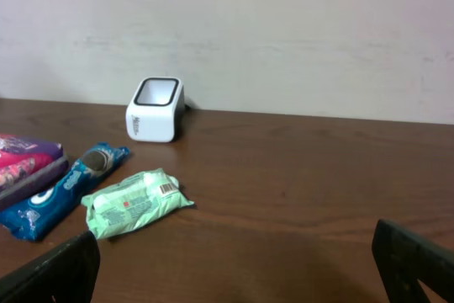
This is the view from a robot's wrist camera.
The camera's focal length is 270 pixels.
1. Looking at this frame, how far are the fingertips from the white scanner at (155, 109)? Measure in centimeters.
Looks like 41.0 cm.
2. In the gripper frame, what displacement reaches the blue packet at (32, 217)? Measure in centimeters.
The TCP reaches the blue packet at (32, 217) after a tool-frame translation of 22.1 cm to the left, 12.3 cm down and 17.1 cm forward.
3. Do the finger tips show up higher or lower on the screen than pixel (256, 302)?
In the image, the finger tips appear higher than pixel (256, 302).
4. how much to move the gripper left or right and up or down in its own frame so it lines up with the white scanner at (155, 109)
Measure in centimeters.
Move the gripper 12.8 cm to the left and 6.1 cm down.
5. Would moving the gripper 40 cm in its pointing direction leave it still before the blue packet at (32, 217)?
no
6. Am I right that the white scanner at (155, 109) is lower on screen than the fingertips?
No.
